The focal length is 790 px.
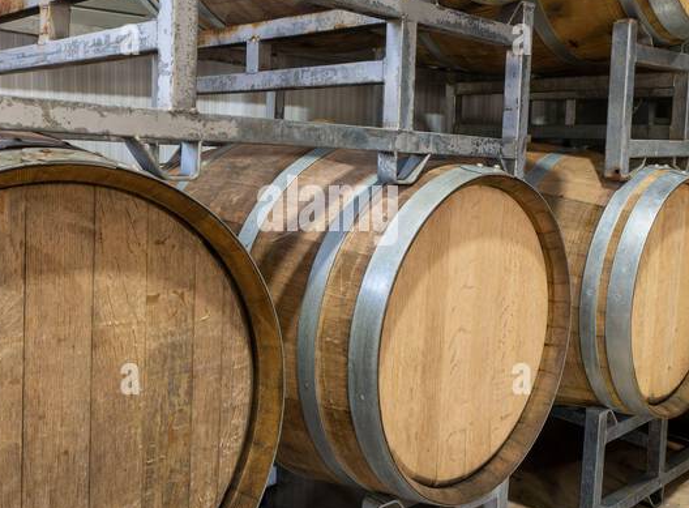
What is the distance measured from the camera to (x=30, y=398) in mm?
1257

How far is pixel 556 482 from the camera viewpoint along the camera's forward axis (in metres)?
3.56

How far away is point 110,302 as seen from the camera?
133 centimetres

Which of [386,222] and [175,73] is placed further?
[386,222]

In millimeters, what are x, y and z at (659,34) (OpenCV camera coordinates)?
(1153, -801, 2927)

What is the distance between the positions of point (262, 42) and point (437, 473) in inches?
58.6

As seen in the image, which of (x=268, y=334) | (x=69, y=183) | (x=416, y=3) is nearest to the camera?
(x=69, y=183)

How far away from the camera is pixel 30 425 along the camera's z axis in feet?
4.15

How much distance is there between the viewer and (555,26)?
2.91 metres

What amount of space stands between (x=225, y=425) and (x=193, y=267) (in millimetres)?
343

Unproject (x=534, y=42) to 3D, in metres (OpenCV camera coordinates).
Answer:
(0.76, -0.84, 3.18)

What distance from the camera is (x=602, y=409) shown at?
9.62 ft

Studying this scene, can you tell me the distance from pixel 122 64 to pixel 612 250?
2.65m

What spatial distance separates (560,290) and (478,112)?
3210mm

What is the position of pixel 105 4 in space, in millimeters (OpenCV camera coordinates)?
(-1208, -1249, 3951)

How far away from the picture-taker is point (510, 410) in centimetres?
227

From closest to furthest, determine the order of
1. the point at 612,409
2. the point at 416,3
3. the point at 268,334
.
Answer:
the point at 268,334 < the point at 416,3 < the point at 612,409

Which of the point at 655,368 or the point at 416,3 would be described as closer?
the point at 416,3

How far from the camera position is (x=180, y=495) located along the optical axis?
4.94 ft

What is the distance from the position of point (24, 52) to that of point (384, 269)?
112cm

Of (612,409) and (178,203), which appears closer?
(178,203)

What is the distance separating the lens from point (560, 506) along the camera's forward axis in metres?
3.33

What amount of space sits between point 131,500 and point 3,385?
354 millimetres
